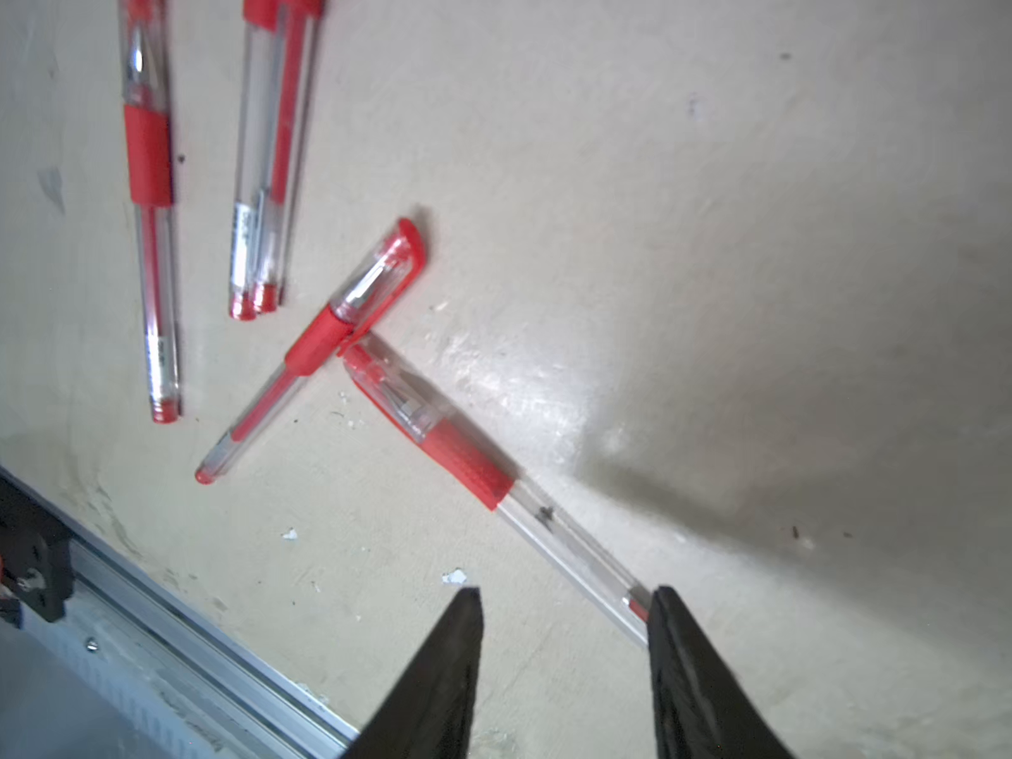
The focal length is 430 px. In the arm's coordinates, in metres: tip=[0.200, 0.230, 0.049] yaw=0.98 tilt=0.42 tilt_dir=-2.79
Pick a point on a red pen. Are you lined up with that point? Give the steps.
Red pen: pixel (389, 270)
Going straight down, the gripper lands at: (603, 528)
Offset right in the image ≈ -0.063 m
Offset up in the image ≈ 0.070 m
Image right, in the arm's axes = (cos(yaw), sin(yaw)) = (cos(0.98), sin(0.98)) = (0.557, 0.830)
Image up, in the arm's axes = (-sin(yaw), cos(yaw)) = (-0.830, 0.557)
Move = offset right * image right + offset up * image up = -0.063 * (0.557, 0.830) + 0.070 * (-0.830, 0.557) = (-0.093, -0.013) m
Target = tip + move = (0.200, 0.230) + (-0.093, -0.013) = (0.107, 0.217) m
Distance to move = sqrt((-0.093)^2 + (-0.013)^2) = 0.094 m
Lined up (within 0.02 m)? 0.094 >= 0.02, so no
